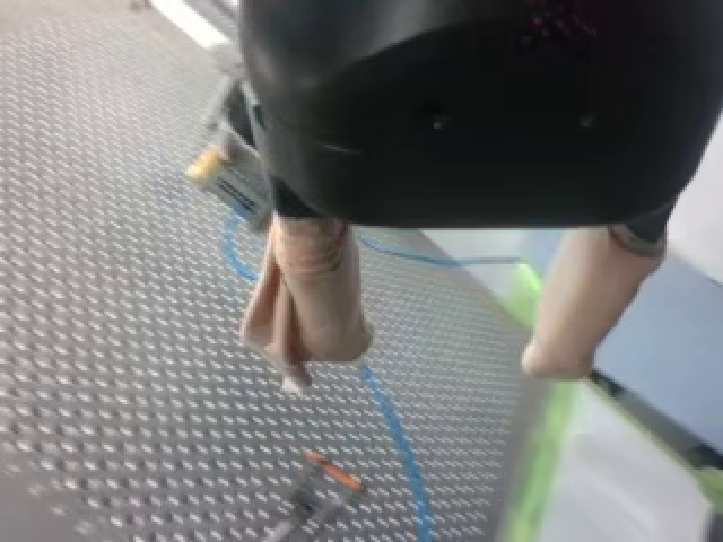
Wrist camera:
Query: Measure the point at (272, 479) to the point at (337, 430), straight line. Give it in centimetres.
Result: Around 10.0 cm.
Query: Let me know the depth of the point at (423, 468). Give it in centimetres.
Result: It's 69.2 cm away.
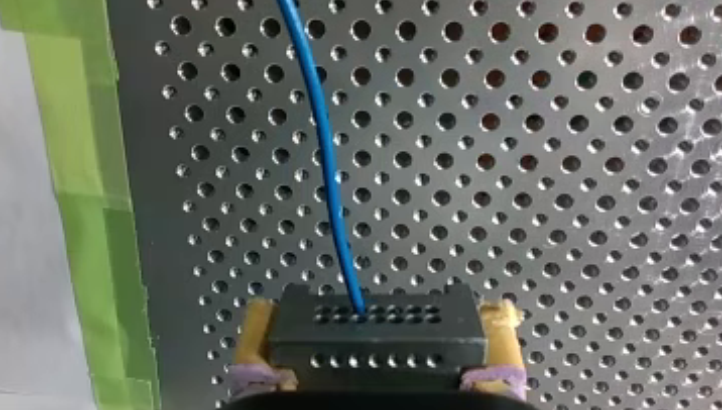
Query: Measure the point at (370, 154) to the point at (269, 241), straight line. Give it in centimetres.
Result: Around 7.6 cm.
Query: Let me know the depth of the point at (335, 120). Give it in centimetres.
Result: It's 29.8 cm away.
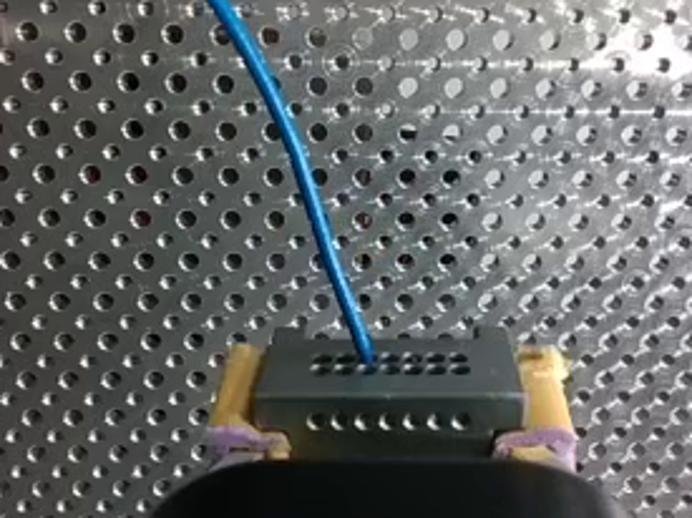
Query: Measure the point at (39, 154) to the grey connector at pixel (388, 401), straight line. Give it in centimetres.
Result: Around 27.1 cm.
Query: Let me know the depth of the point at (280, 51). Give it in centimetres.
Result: It's 31.7 cm away.
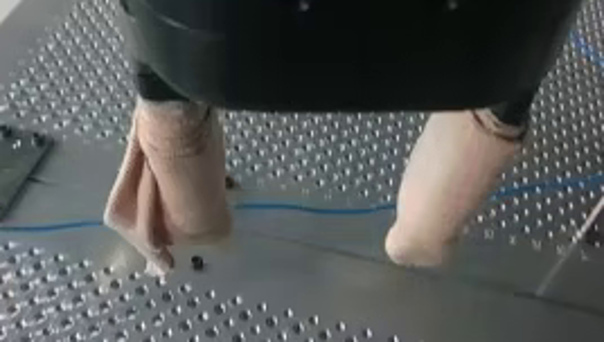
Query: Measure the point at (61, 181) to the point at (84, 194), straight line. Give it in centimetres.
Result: Around 2.5 cm.
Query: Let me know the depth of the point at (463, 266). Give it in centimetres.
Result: It's 55.2 cm away.
